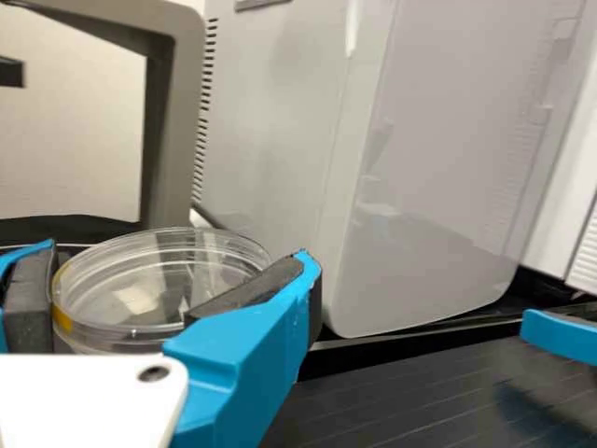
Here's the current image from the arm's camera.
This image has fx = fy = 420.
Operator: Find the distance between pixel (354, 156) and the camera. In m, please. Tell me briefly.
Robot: Close to 0.282 m.
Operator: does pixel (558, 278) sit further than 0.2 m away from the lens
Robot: Yes
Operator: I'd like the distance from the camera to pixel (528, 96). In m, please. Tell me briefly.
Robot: About 0.356 m.
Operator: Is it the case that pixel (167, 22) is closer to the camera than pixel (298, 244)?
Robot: Yes
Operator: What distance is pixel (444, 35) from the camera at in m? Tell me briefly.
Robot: The camera is 0.276 m from pixel (444, 35).
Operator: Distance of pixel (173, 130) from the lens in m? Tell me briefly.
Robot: It's 0.280 m away.
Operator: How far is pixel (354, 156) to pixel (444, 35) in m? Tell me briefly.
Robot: Approximately 0.097 m.
